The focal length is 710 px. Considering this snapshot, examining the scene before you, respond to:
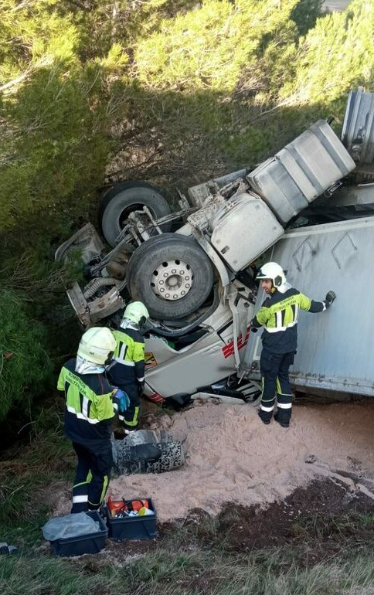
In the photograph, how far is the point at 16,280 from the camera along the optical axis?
6944 mm

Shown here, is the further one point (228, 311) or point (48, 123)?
point (228, 311)

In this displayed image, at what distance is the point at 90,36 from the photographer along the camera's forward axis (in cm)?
815

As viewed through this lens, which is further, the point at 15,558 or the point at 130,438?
the point at 130,438

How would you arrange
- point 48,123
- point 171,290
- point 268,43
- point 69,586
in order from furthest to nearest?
point 268,43
point 171,290
point 48,123
point 69,586

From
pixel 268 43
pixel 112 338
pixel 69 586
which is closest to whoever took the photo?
pixel 69 586

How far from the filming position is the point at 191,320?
7347mm

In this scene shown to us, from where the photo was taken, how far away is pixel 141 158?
8917mm

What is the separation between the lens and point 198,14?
7975 millimetres

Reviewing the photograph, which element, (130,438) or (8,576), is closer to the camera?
(8,576)

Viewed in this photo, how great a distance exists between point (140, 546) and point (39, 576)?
98cm

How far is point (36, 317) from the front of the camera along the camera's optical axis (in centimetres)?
750

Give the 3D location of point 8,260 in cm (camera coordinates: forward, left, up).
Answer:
(686, 172, 35)

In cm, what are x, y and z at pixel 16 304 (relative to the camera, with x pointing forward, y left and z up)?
(649, 155, -6)

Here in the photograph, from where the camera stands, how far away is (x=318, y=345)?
666 centimetres

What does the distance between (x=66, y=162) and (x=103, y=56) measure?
217cm

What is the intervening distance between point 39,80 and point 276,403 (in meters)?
3.78

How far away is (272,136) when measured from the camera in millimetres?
9438

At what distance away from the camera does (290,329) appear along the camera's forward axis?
6554mm

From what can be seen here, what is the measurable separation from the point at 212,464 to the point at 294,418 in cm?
105

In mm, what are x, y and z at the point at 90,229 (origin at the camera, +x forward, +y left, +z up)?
(7770, 1060, 748)

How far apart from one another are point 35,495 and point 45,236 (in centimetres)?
269

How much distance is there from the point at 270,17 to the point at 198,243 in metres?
3.68
